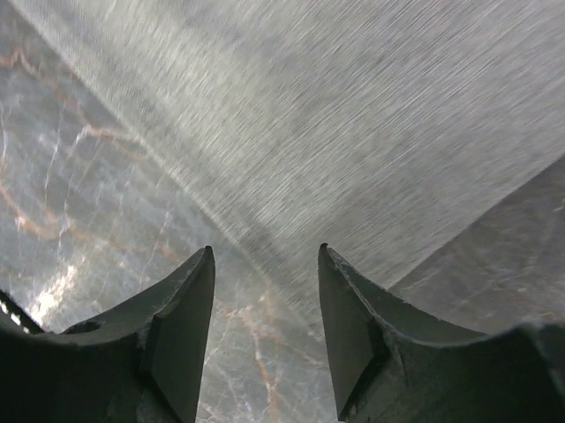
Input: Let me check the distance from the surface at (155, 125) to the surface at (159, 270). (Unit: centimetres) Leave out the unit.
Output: 7.1
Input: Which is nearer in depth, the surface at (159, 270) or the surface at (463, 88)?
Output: surface at (463, 88)
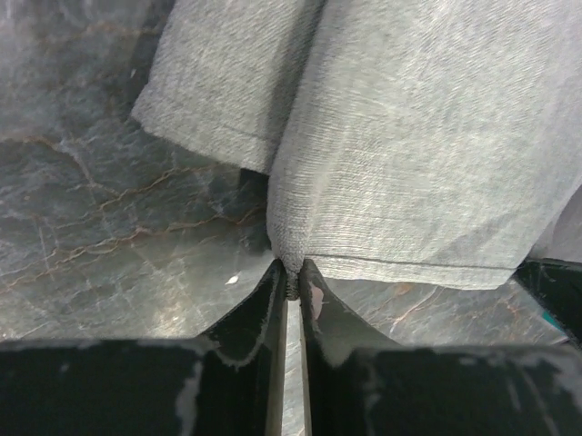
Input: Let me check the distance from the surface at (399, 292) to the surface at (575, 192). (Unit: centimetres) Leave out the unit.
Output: 15.6
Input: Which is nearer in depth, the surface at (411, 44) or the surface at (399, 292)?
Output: surface at (411, 44)
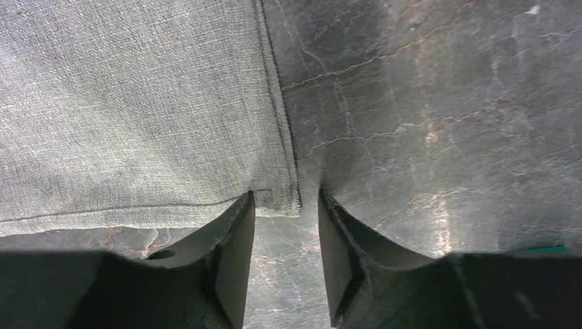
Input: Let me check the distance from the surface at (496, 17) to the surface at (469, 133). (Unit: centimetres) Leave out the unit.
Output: 4.3
